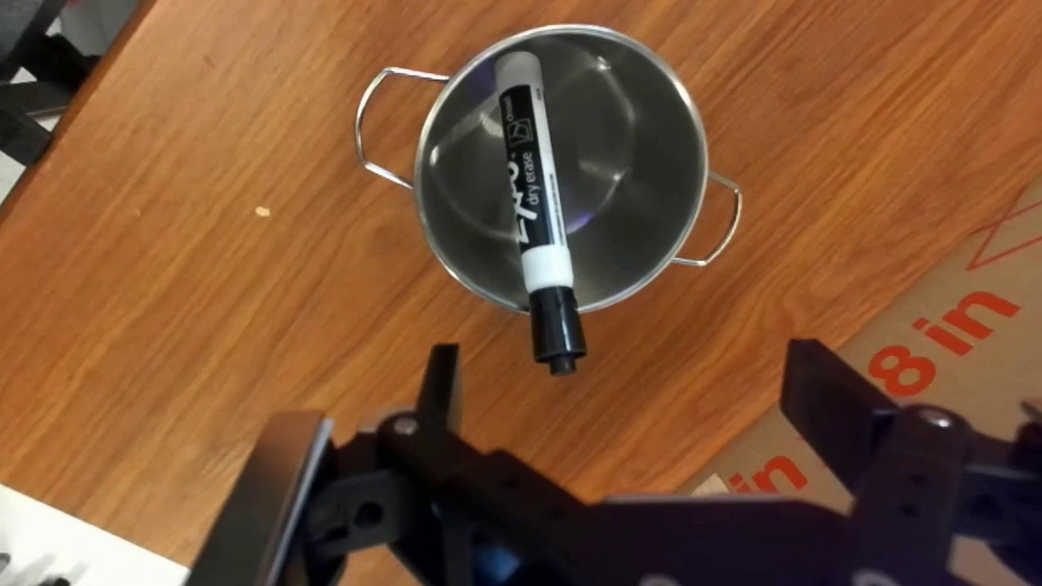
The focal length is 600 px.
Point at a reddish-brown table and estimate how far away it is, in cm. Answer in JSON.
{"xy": [203, 326], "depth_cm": 26.5}
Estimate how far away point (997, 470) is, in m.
0.115
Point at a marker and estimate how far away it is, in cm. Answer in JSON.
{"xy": [532, 171], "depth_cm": 19.5}
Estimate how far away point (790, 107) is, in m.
0.263
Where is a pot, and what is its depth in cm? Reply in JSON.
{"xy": [636, 163], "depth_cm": 24.4}
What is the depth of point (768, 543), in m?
0.089
